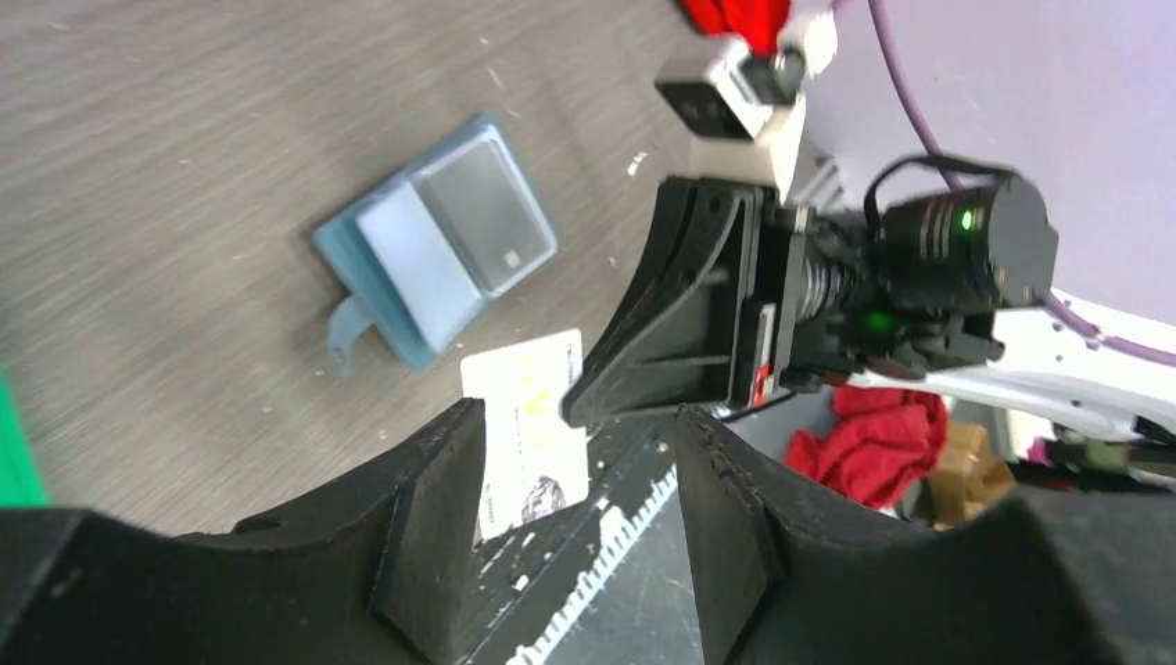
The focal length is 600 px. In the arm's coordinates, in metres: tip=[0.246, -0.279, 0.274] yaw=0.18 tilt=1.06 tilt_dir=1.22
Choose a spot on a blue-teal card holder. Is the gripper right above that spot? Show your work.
Blue-teal card holder: at (437, 243)
Spot straight below the gripper: (278, 359)
Gap right in the image ≈ 0.086 m
Gap up in the image ≈ 0.071 m
Image right, in the arm's axes = (cos(yaw), sin(yaw)) = (cos(0.18), sin(0.18)) = (0.984, 0.179)
Image up, in the arm's axes = (-sin(yaw), cos(yaw)) = (-0.179, 0.984)
Move = gap right * image right + gap up * image up = 0.086 * (0.984, 0.179) + 0.071 * (-0.179, 0.984) = (0.072, 0.085) m
Target = tip + move = (0.246, -0.279) + (0.072, 0.085) = (0.318, -0.194) m
Distance to move = sqrt(0.072^2 + 0.085^2) = 0.111 m
Lined up (within 0.02 m)? 0.111 >= 0.02, so no
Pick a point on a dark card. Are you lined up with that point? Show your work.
Dark card: at (486, 216)
Spot straight below the gripper: (278, 359)
Gap right in the image ≈ 0.119 m
Gap up in the image ≈ 0.090 m
Image right, in the arm's axes = (cos(yaw), sin(yaw)) = (cos(0.18), sin(0.18)) = (0.984, 0.179)
Image up, in the arm's axes = (-sin(yaw), cos(yaw)) = (-0.179, 0.984)
Move = gap right * image right + gap up * image up = 0.119 * (0.984, 0.179) + 0.090 * (-0.179, 0.984) = (0.101, 0.110) m
Target = tip + move = (0.246, -0.279) + (0.101, 0.110) = (0.347, -0.169) m
Distance to move = sqrt(0.101^2 + 0.110^2) = 0.149 m
Lined up (within 0.02 m)? 0.149 >= 0.02, so no
